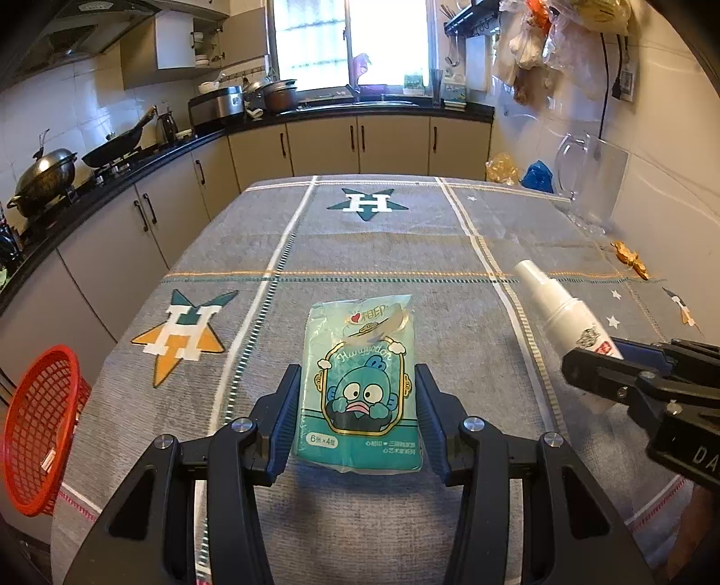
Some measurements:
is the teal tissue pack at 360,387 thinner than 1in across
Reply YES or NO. NO.
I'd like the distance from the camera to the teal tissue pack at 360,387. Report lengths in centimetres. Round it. It's 11cm away.
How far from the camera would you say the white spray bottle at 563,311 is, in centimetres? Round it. About 11cm.
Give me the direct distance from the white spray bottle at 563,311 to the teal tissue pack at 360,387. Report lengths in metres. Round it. Somewhere around 0.11m.
